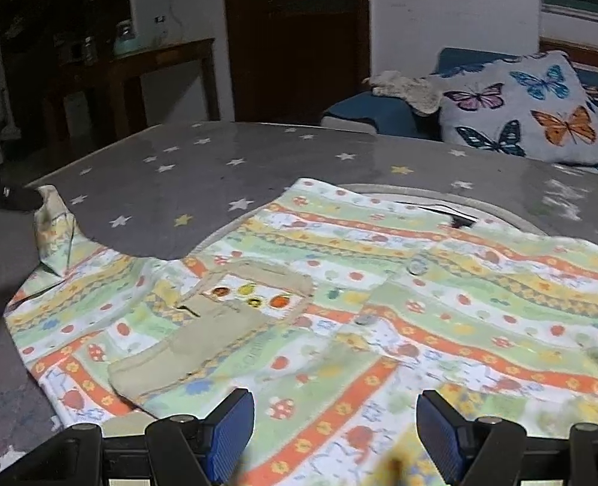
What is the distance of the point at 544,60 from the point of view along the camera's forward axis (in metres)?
1.415

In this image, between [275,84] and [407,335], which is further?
[275,84]

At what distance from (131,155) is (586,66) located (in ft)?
6.361

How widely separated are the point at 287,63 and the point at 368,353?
8.002ft

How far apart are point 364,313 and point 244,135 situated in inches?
18.91

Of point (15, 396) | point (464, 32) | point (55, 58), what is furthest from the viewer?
point (55, 58)

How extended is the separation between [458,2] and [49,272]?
1.975 metres

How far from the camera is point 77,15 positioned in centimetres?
307.1

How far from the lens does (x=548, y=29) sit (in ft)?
6.129

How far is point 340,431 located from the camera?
193mm

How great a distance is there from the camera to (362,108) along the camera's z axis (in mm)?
1383

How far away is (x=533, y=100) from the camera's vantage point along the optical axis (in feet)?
4.446

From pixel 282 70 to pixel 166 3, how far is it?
92.0cm

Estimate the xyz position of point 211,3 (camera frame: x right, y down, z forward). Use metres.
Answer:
(-0.530, -1.412, 2.320)

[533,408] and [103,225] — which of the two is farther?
[103,225]

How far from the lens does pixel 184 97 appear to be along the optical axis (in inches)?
106.99

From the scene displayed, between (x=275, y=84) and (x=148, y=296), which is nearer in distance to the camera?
(x=148, y=296)

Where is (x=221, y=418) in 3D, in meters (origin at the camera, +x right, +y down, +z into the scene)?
(-0.020, 0.043, 0.105)

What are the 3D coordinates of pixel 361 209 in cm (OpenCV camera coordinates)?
(5.9, -3.3, 42.2)

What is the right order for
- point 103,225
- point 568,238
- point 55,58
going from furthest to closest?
point 55,58, point 103,225, point 568,238

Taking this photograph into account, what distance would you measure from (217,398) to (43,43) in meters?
4.402

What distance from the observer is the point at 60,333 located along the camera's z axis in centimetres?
28.5

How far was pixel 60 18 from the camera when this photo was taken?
10.451 ft
